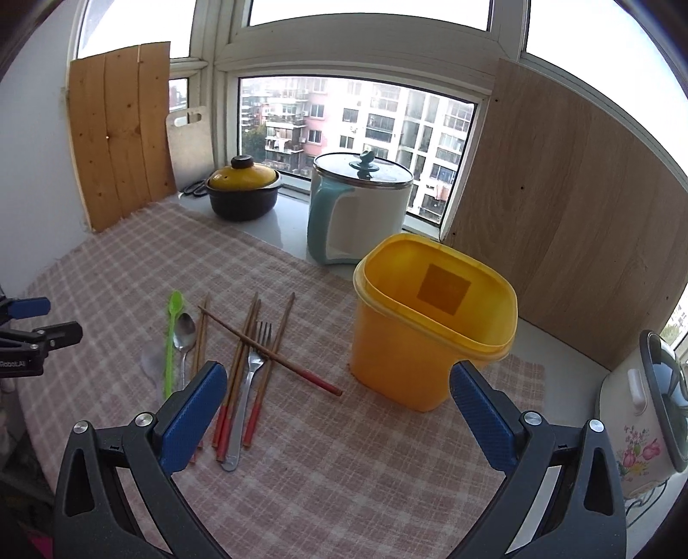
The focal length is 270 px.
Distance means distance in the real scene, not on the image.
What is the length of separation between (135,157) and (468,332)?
2.504ft

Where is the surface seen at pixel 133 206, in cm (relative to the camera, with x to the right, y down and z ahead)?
(-52.9, -20.6, 50.5)

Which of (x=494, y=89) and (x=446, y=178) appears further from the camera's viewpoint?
(x=446, y=178)

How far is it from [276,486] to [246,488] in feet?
0.094

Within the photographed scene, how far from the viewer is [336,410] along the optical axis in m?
0.258

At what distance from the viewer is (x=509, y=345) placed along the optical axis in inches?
6.53

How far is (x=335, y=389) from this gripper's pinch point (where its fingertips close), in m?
0.151

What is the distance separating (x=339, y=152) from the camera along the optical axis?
17.69 inches

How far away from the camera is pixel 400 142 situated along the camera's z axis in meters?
0.495

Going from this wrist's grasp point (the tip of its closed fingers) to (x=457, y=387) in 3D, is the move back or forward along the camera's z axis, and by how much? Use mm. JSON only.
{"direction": "back", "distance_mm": 31}

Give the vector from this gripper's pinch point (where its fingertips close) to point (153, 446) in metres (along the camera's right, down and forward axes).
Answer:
(-0.057, 0.012, -0.075)

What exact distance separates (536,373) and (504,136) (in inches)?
14.31

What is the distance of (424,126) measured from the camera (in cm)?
44.7

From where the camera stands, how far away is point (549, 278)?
1.134 ft

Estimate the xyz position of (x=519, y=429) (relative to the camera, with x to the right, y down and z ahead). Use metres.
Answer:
(0.056, 0.044, 0.058)

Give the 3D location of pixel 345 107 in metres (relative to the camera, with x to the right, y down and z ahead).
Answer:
(0.016, -0.403, 0.499)

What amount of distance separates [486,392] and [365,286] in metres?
0.130

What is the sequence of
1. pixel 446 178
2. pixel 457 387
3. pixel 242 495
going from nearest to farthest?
pixel 457 387, pixel 242 495, pixel 446 178

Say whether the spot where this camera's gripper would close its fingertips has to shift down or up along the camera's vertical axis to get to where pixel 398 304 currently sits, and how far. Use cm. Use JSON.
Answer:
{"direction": "up", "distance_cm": 2.4}

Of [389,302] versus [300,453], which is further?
[300,453]

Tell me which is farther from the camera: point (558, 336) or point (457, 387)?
point (558, 336)

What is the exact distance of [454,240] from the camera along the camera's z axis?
41.7 centimetres

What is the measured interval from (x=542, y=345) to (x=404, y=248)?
1.094 ft

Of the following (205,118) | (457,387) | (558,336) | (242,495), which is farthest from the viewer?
(205,118)

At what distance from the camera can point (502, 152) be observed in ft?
1.023

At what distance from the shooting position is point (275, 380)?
274 millimetres

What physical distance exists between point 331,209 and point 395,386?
0.772 feet
